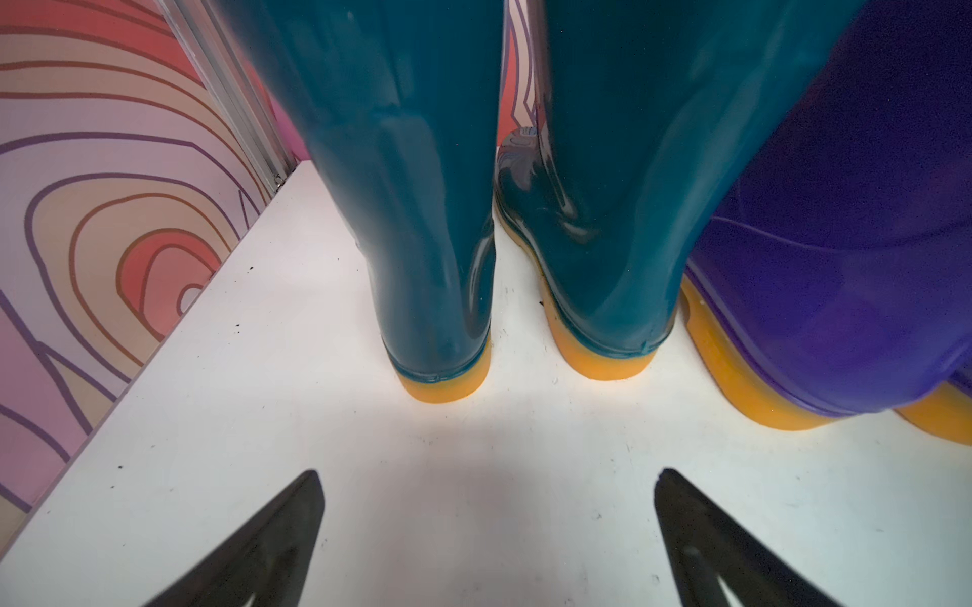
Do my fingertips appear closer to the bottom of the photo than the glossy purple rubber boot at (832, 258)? Yes.
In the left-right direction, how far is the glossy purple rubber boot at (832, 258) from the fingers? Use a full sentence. Measured sideways from the fingers, the position of the glossy purple rubber boot at (832, 258) is 0.124 m right.
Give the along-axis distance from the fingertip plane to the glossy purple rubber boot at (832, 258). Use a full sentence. The glossy purple rubber boot at (832, 258) lies ahead of the gripper tips, along the gripper axis, by 0.053 m.
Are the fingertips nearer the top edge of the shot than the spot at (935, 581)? Yes.
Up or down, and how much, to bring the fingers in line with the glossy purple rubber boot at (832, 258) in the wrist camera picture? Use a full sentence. For the arm to point straight at the glossy purple rubber boot at (832, 258), its up/down shift in the gripper's own frame is 0.045 m up.
